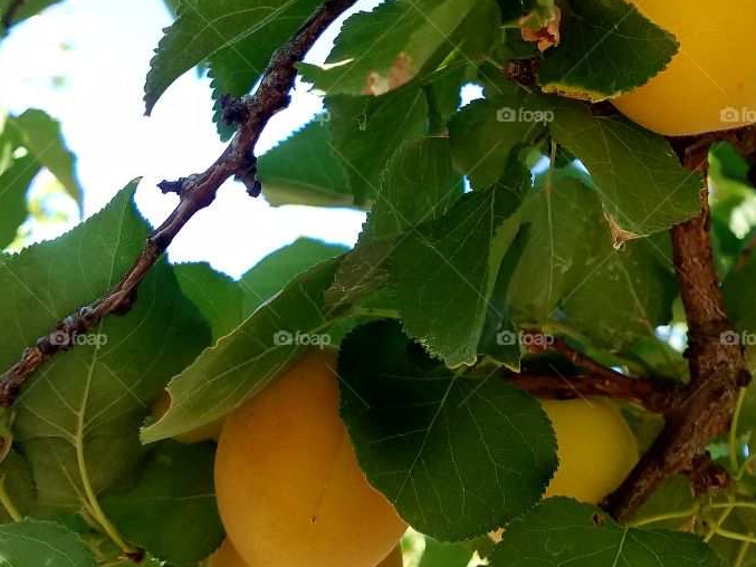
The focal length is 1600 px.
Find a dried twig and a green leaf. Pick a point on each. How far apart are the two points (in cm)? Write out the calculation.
Dried twig: at (706, 367), depth: about 37.1 cm
Green leaf: at (98, 367), depth: about 34.0 cm
Offset in the image plane: about 13.3 cm
Depth offset = 37.1 - 34.0 = 3.1 cm
Distance = sqrt(offset in the image plane^2 + depth offset^2) = sqrt(13.3^2 + 3.1^2) = 13.7 cm
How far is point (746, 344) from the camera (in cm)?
37.6
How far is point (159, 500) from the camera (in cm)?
35.3
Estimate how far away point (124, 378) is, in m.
0.341
